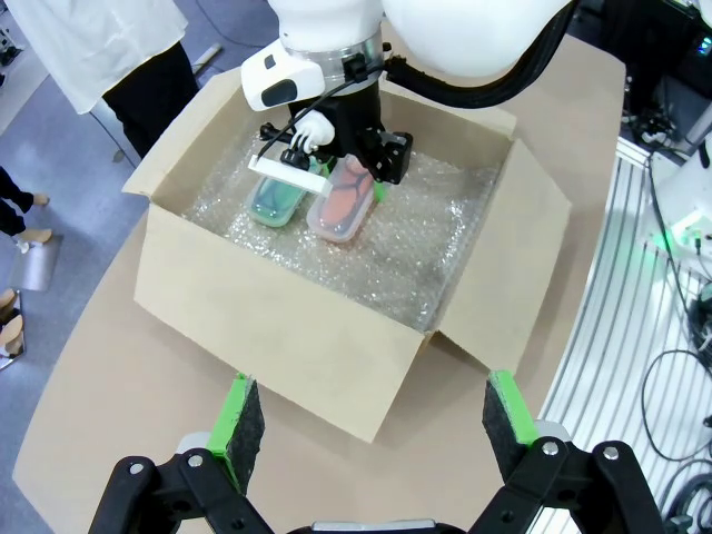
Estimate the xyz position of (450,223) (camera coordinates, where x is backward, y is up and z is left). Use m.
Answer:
(-0.490, 0.062, -0.117)

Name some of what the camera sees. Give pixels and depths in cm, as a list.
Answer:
- box (279, 323): 39.3 cm

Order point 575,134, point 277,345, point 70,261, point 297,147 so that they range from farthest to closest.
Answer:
point 70,261 > point 575,134 > point 277,345 > point 297,147

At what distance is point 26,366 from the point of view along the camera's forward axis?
142.0 centimetres

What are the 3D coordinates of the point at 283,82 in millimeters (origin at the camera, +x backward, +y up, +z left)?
(-313, 161, 61)

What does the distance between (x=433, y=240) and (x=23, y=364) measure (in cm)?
197.9

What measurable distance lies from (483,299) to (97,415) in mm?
499

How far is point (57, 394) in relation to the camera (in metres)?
0.450

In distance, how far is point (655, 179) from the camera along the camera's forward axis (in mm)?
659

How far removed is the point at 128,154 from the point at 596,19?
8.796 ft

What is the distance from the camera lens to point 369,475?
402 mm

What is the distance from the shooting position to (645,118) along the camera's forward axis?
1.489 m

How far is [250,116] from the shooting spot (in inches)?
20.90

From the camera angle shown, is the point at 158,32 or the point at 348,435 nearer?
the point at 348,435

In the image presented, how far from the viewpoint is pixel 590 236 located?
482 mm

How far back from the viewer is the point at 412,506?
0.386 m

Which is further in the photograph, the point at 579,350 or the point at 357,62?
the point at 579,350

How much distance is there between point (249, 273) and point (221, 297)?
4.6 cm
